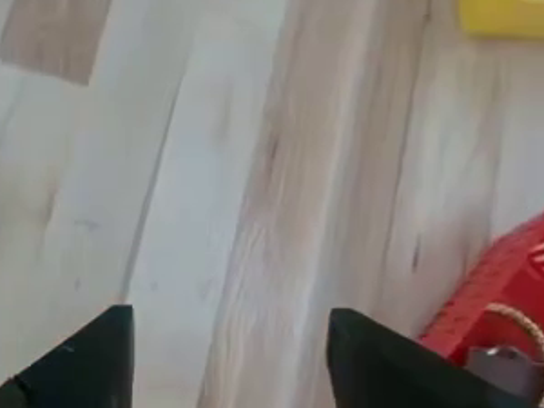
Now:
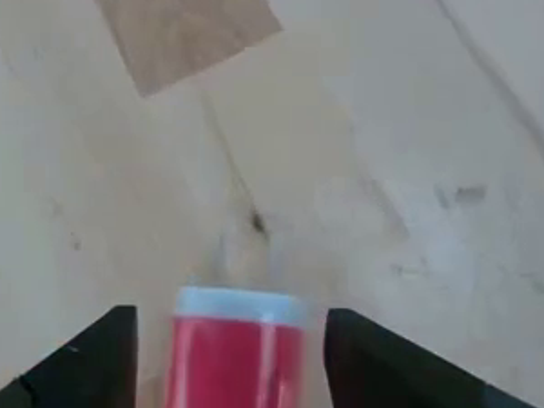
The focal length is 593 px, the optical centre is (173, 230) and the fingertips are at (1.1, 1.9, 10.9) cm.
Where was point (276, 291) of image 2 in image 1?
out of view
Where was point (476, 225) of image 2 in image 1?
[79, 240]
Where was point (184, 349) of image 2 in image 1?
out of view
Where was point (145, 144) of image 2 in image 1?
out of view
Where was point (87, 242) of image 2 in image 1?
out of view
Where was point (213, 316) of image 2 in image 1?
out of view
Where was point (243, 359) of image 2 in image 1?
out of view
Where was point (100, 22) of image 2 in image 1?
[9, 1]
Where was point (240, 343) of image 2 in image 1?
out of view
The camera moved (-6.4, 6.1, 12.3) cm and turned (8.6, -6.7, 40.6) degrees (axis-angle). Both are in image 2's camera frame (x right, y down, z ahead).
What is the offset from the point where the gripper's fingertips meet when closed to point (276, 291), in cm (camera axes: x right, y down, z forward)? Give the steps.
In image 1: out of view, so can't triangulate
Depth ≈ 15.2 cm
Right of the camera = (x - centre x) × depth / focal length = (276 - 173) × 15.2 / 593 = 2.6 cm
Down from the camera = (y - centre y) × depth / focal length = (291 - 230) × 15.2 / 593 = 1.6 cm
From the fingertips = (right, down, depth) - fingertips = (2.6, 1.6, 15.2) - (1.1, 1.9, 10.9) = (1.5, -0.3, 4.3) cm
Is that point where the fingertips would close? no
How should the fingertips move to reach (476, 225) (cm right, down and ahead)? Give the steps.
In image 1: (79, 240)
Lens distortion: small
With the camera's turn undone = (79, 240) rotated by (-8.6, 6.7, -40.6) degrees = (202, 358)
Parallax in x = 202 - 476 = -274 px
Pixels from centre = 202 - 173 = 29 px
Depth = (focal length × move right - pixels from centre × move ahead) / parallax = (593 × (-6.4) - 29 × 12.3) / (-274) = (-3795.2 - 356.7) / (-274) = -4151.9 / (-274) = 15.2 cm
Right of the camera = (x - centre x) × depth / focal length = (476 - 173) × 15.2 / 593 = 7.8 cm
Down from the camera = (y - centre y) × depth / focal length = (225 - 230) × 15.2 / 593 = -0.1 cm
From the fingertips = (right, down, depth) - fingertips = (7.8, -0.1, 15.2) - (1.1, 1.9, 10.9) = (6.7, -2.0, 4.3) cm
Is that point where the fingertips would close? no
